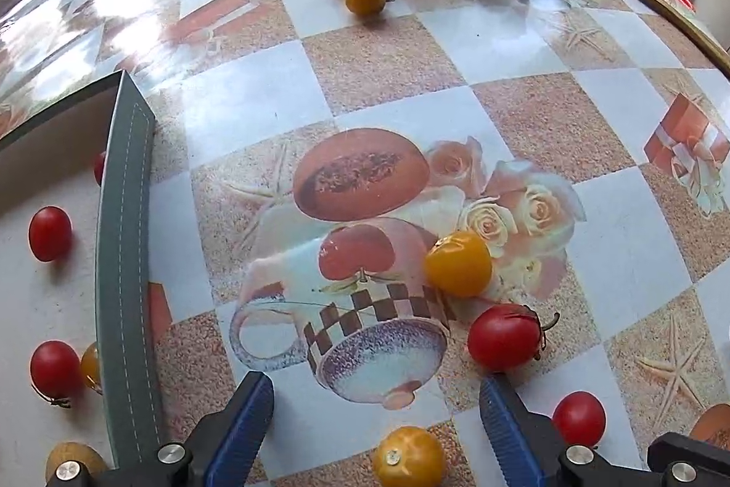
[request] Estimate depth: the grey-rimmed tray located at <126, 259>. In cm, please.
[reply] 11.4 centimetres.
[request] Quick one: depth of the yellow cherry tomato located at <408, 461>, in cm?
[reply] 10.0 centimetres.
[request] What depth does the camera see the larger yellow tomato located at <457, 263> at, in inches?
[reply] 4.6 inches.
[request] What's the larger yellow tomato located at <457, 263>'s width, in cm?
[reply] 2.3 centimetres.
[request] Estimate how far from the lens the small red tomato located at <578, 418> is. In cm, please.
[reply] 10.4 centimetres.
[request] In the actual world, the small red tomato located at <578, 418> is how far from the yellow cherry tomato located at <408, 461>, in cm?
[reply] 5.6 centimetres.
